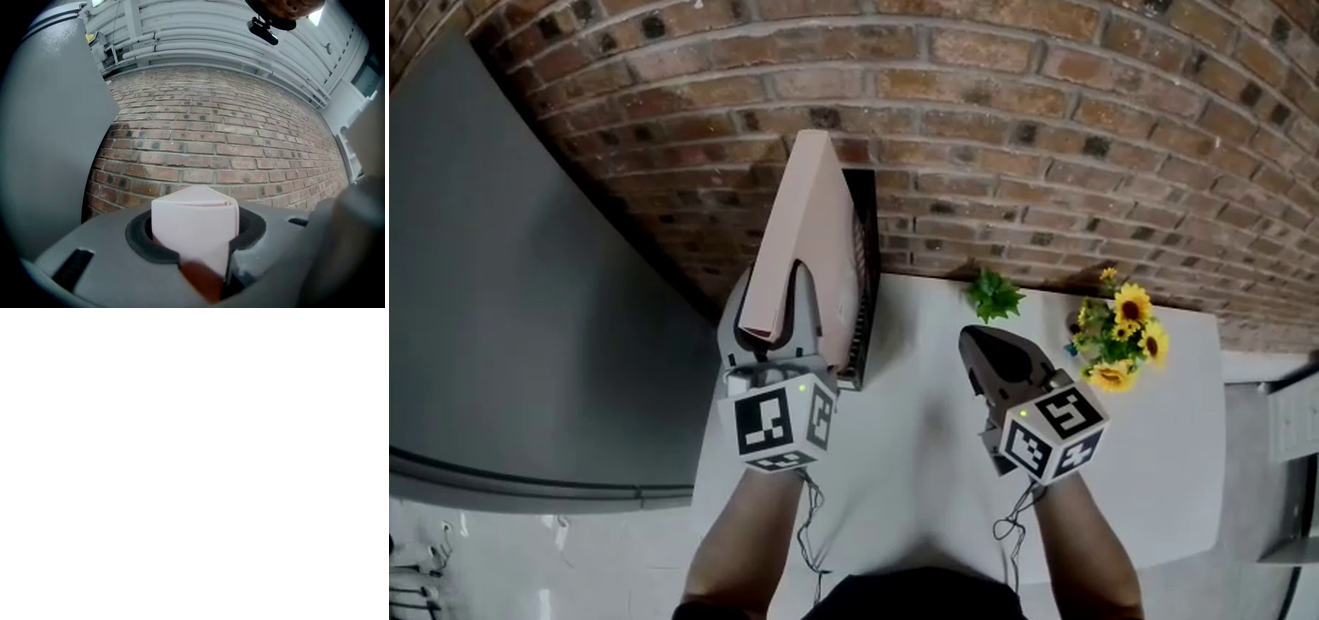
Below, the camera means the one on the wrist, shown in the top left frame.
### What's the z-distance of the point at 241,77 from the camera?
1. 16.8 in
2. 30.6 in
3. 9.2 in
2. 30.6 in

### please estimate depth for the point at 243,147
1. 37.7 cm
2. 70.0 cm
1. 37.7 cm

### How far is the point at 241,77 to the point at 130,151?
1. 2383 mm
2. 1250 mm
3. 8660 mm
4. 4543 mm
2. 1250 mm

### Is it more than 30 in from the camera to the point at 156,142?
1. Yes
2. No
2. No

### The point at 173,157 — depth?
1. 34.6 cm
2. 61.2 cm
1. 34.6 cm

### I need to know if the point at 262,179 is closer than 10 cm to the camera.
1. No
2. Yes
1. No

